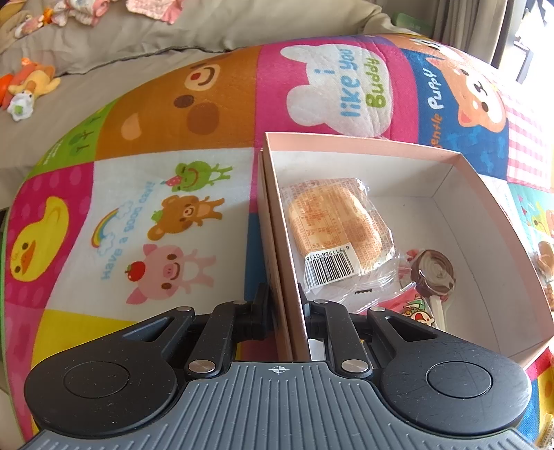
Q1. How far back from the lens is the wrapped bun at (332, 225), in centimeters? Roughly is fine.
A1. 17 centimeters

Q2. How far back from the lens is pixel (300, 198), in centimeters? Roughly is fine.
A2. 18 centimeters

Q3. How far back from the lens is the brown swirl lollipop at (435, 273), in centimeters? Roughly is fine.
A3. 18 centimeters

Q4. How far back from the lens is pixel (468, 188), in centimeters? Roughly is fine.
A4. 18 centimeters

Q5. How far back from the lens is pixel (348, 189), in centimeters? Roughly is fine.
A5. 18 centimeters

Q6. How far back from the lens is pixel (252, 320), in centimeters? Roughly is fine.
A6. 9 centimeters

